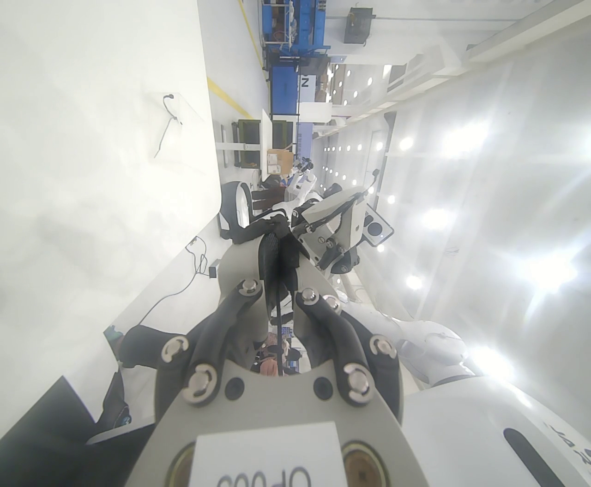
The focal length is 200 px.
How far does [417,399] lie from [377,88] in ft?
23.444

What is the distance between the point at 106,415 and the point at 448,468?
0.785 metres

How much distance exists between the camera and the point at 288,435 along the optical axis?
5.1cm

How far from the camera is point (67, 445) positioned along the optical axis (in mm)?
409

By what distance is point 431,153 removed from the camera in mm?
4642

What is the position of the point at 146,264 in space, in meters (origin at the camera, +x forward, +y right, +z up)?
(0.285, -0.191, -0.031)

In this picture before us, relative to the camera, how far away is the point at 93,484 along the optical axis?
0.389m

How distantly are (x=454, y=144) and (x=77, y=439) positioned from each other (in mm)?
5974

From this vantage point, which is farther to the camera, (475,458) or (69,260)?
(475,458)

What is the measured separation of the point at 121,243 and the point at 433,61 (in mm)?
6238

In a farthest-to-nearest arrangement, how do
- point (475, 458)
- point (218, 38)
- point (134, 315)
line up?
point (218, 38)
point (134, 315)
point (475, 458)

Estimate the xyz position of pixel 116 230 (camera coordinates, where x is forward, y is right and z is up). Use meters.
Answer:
(0.233, -0.190, 0.013)

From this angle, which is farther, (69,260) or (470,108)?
(470,108)

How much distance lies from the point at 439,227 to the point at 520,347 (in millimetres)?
2366

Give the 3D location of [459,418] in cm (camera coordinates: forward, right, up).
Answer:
(32.0, 27.3, -27.5)

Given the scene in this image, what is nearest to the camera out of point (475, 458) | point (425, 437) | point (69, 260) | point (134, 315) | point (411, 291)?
point (69, 260)

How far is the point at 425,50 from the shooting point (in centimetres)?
425.2

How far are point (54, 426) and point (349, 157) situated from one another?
7.313 metres

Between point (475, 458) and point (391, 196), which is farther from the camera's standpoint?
point (391, 196)

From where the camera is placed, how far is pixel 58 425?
1.377 feet

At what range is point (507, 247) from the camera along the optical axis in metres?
3.540

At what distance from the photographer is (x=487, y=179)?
382.9 centimetres

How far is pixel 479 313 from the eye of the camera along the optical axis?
388.4 centimetres
